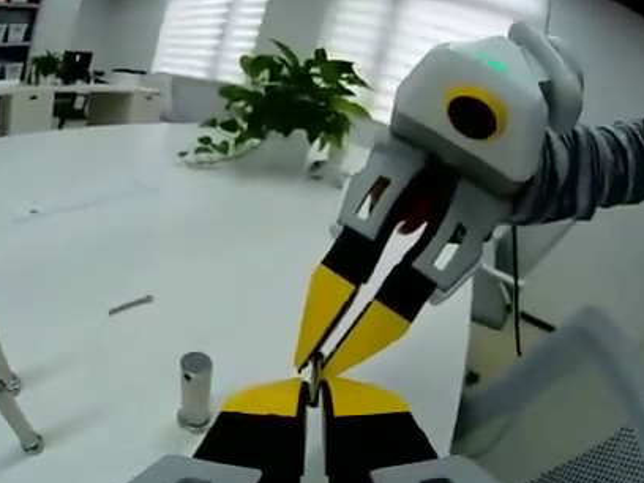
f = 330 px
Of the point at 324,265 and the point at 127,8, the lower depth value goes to the point at 324,265.
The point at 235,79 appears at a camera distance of 3.03 m.
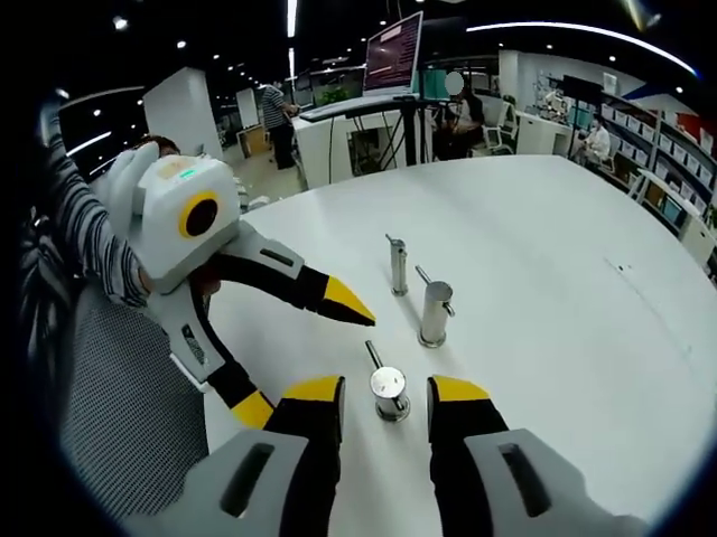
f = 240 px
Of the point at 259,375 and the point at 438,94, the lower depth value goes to the point at 259,375.
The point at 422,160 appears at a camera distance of 1.73 m.
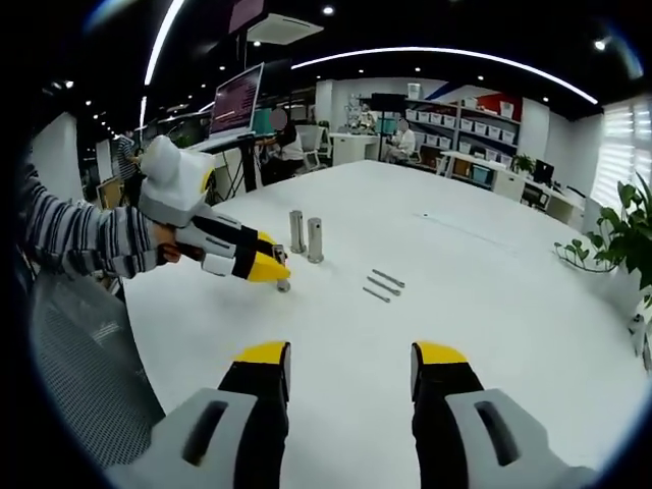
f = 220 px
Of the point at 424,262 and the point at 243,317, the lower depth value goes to the point at 243,317.
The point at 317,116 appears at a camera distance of 5.34 m.
